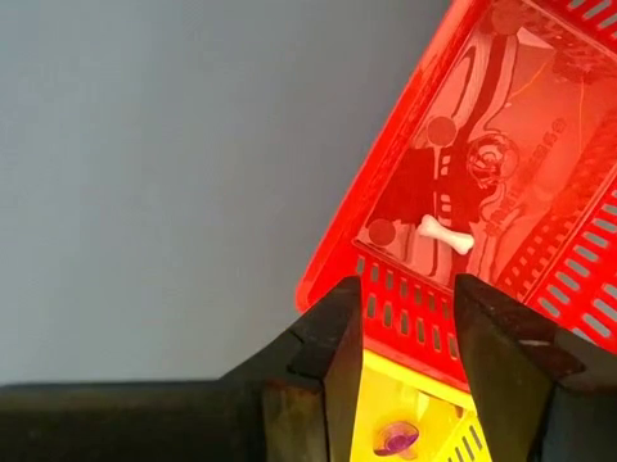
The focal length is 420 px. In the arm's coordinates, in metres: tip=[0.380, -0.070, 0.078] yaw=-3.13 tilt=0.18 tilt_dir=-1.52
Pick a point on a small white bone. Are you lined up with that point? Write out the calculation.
Small white bone: at (432, 230)
Going straight down, the gripper lands at: (390, 241)
Offset right in the image ≈ 0.018 m
Offset up in the image ≈ 0.006 m
Image right, in the arm's axes = (cos(yaw), sin(yaw)) = (cos(-3.13), sin(-3.13)) = (-1.000, -0.012)
Image up, in the arm's axes = (-sin(yaw), cos(yaw)) = (0.012, -1.000)
Move = offset right · image right + offset up · image up = 0.018 · (-1.000, -0.012) + 0.006 · (0.012, -1.000) = (-0.018, -0.006) m
Goal = tip + move = (0.380, -0.070) + (-0.018, -0.006) = (0.362, -0.076) m
Distance to move = √((-0.018)² + (-0.006)²) = 0.019 m
Lined up (within 0.02 m)? 0.019 < 0.02, so yes
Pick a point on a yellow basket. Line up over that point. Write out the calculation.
Yellow basket: at (402, 397)
Going straight down, the gripper lands at: (390, 241)
Offset right in the image ≈ 0.007 m
Offset up in the image ≈ -0.079 m
Image right, in the arm's axes = (cos(yaw), sin(yaw)) = (cos(-3.13), sin(-3.13)) = (-1.000, -0.012)
Image up, in the arm's axes = (-sin(yaw), cos(yaw)) = (0.012, -1.000)
Move = offset right · image right + offset up · image up = 0.007 · (-1.000, -0.012) + (-0.079) · (0.012, -1.000) = (-0.008, 0.079) m
Goal = tip + move = (0.380, -0.070) + (-0.008, 0.079) = (0.372, 0.009) m
Distance to move = √((-0.008)² + 0.079²) = 0.079 m
Lined up already (within 0.02 m)? 0.079 ≥ 0.02, so no
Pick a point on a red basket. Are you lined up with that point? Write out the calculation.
Red basket: at (577, 140)
Going straight down, the gripper lands at: (390, 241)
Offset right in the image ≈ 0.080 m
Offset up in the image ≈ 0.044 m
Image right, in the arm's axes = (cos(yaw), sin(yaw)) = (cos(-3.13), sin(-3.13)) = (-1.000, -0.012)
Image up, in the arm's axes = (-sin(yaw), cos(yaw)) = (0.012, -1.000)
Move = offset right · image right + offset up · image up = 0.080 · (-1.000, -0.012) + 0.044 · (0.012, -1.000) = (-0.079, -0.045) m
Goal = tip + move = (0.380, -0.070) + (-0.079, -0.045) = (0.301, -0.115) m
Distance to move = √((-0.079)² + (-0.045)²) = 0.091 m
Lined up (within 0.02 m)? 0.091 ≥ 0.02, so no
